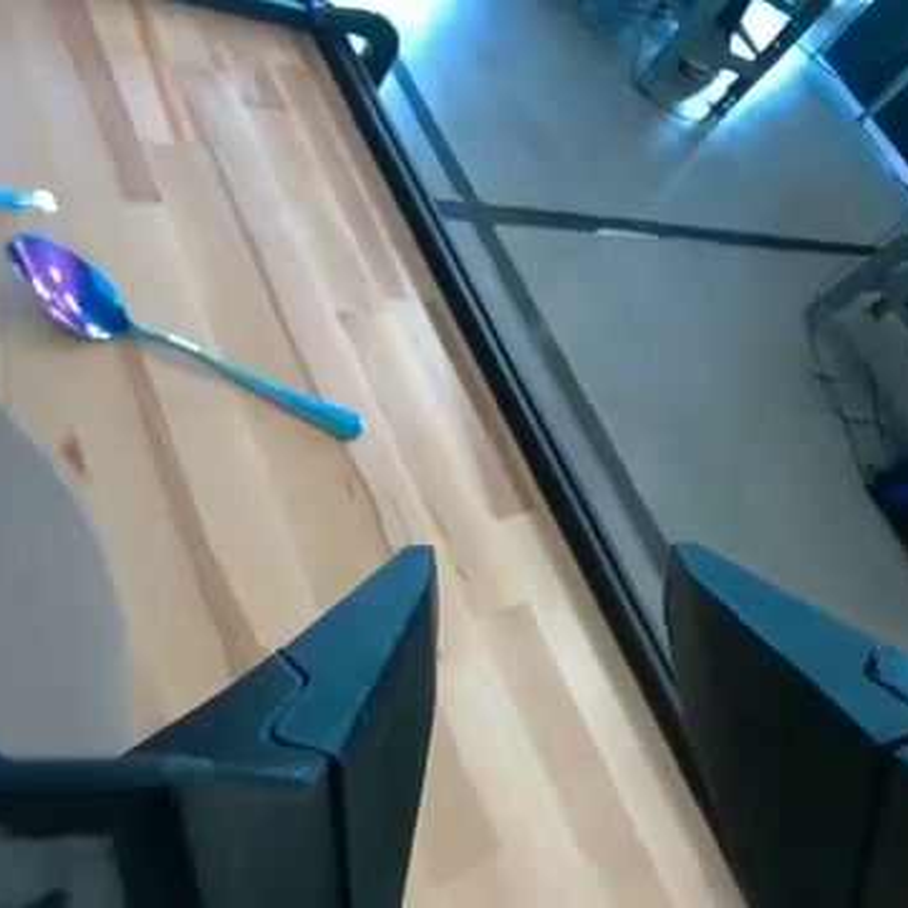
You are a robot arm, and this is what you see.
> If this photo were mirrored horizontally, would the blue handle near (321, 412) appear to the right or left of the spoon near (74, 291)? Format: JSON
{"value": "left"}
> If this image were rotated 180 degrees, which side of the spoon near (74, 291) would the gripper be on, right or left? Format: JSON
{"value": "left"}
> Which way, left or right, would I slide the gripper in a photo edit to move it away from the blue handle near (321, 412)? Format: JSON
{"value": "right"}
